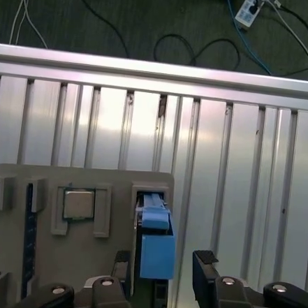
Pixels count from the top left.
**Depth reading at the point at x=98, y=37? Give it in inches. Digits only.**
46.5

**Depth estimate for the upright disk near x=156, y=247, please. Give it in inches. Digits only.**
6.6

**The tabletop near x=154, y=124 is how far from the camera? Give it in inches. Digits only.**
13.1

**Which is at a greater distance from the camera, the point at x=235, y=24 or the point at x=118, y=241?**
point at x=235, y=24

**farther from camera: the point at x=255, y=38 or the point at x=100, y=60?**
point at x=255, y=38

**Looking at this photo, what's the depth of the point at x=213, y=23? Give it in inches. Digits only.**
47.3

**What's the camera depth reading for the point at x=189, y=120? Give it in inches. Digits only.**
13.1

